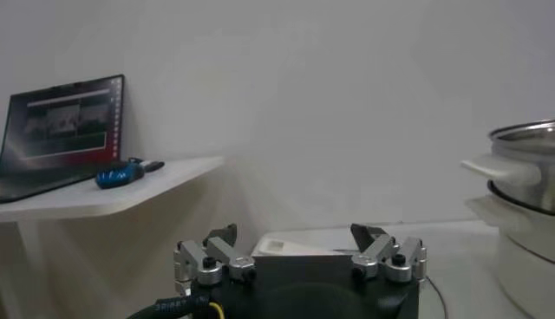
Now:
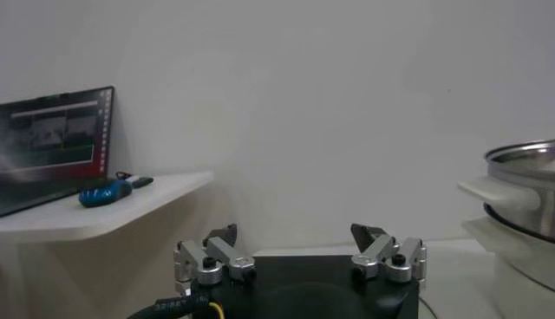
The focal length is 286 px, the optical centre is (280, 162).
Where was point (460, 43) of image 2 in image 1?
[468, 22]
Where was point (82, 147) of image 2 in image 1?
[96, 134]
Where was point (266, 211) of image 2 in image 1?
[274, 195]
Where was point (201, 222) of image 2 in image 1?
[211, 205]
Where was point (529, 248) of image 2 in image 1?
[530, 222]
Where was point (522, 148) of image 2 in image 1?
[529, 128]
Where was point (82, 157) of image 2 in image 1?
[96, 144]
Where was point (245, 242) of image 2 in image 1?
[254, 224]
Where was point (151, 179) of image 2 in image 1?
[162, 164]
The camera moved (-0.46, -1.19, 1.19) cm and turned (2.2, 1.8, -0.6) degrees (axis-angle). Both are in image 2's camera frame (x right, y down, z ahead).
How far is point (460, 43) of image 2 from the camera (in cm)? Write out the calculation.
Same point in image 1: (468, 22)
Lens distortion: small
Without the rotation = (468, 22) rotated by (-2.2, -1.8, 0.6) degrees = (454, 40)
Disparity in x = 454 - 460 = -6 px, too small to triangulate
Depth: about 57.5 cm
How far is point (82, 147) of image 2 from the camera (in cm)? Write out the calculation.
Same point in image 1: (96, 134)
Lens distortion: small
Without the rotation = (96, 134) rotated by (-2.2, -1.8, 0.6) degrees = (84, 143)
Disparity in y = 143 - 147 = -4 px, too small to triangulate
Depth: about 68.5 cm
